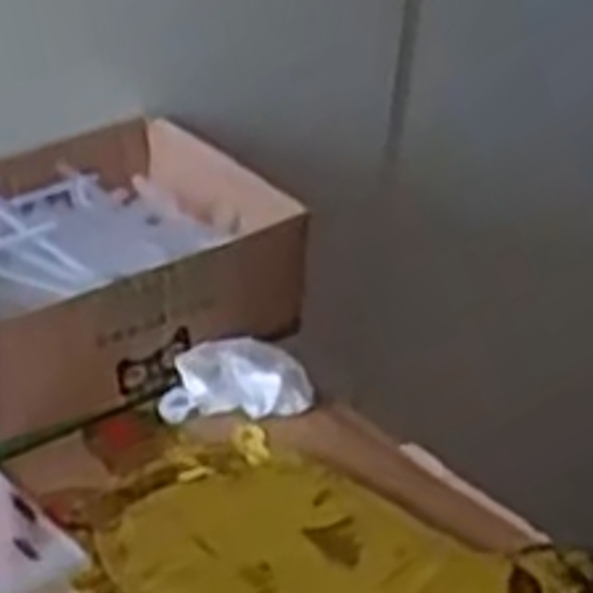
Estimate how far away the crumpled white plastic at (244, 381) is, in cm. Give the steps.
Opposite edges: (157, 403), (314, 394)
Real size ~ 7.2 cm
Apparent size = sqrt((314 - 157)**2 + (403 - 394)**2) = 157 px
Focal length ~ 1560 px
Depth = focal length * real size / apparent size = 1560 * 7.2 / 157 = 71.5 cm
